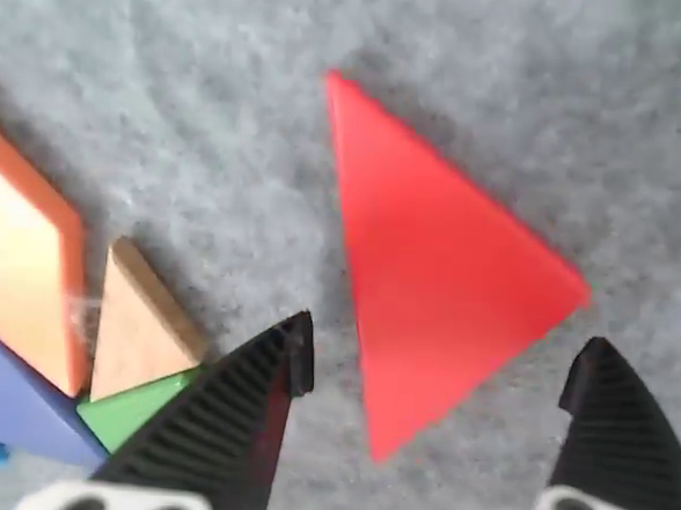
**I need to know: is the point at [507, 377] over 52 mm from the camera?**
yes

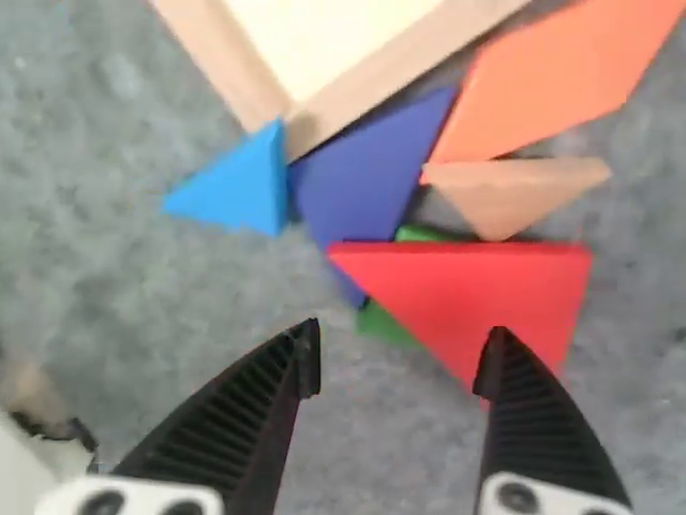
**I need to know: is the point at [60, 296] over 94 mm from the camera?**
yes

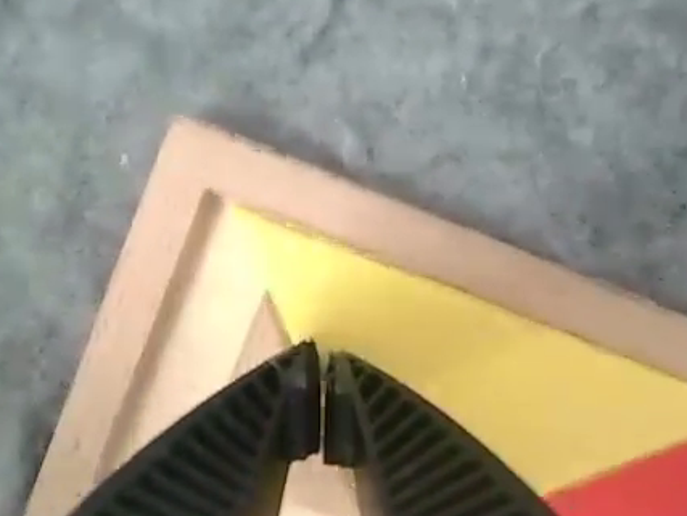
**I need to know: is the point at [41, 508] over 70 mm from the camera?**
yes

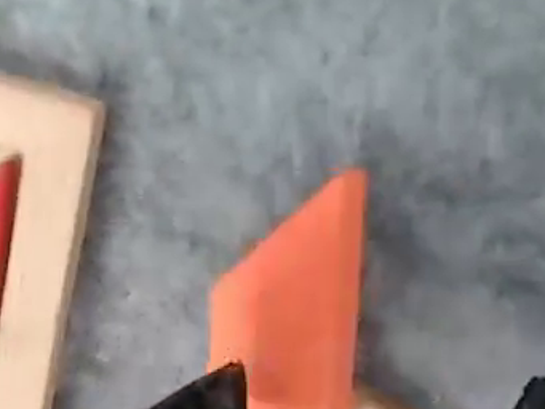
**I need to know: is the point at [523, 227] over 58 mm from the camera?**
yes

